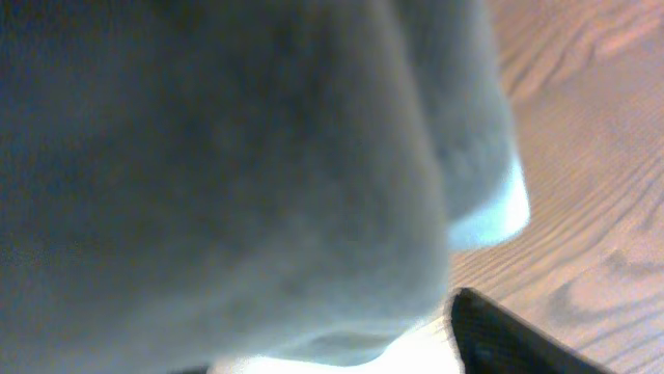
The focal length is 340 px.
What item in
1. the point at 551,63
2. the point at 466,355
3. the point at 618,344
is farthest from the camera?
the point at 551,63

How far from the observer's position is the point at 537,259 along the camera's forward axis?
1.067ft

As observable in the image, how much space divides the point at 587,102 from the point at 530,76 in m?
0.07

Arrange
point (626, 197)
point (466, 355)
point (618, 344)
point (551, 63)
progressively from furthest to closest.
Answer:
point (551, 63) → point (626, 197) → point (618, 344) → point (466, 355)

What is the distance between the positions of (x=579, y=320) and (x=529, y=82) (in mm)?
247

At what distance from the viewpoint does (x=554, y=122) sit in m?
0.36

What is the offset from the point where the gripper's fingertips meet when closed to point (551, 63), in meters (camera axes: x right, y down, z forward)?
(0.244, -0.172, 0.278)

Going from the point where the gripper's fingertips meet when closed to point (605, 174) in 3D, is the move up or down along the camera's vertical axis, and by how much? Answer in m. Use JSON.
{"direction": "up", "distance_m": 0.047}

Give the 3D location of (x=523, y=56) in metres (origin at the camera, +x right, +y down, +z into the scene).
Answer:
(0.212, -0.146, 0.374)

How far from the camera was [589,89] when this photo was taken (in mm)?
369

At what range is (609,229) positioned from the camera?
0.34 meters

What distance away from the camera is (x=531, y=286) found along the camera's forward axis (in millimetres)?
320

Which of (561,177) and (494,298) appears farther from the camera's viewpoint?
(561,177)

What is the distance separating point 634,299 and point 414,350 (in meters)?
0.22

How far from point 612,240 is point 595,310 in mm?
72

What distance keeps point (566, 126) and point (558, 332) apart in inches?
8.28

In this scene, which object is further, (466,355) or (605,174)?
(605,174)

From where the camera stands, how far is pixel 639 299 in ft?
1.06

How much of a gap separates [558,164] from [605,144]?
60 mm

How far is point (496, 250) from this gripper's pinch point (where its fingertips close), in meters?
0.28

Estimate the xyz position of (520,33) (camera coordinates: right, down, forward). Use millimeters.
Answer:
(212, -174, 380)

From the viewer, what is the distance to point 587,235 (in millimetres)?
333

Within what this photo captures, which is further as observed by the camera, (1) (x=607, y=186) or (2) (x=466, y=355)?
(1) (x=607, y=186)

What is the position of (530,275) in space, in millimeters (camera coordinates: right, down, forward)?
(189, 85, 321)

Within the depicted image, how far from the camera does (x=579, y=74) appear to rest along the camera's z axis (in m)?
0.37

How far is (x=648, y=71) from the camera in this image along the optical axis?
1.241 ft
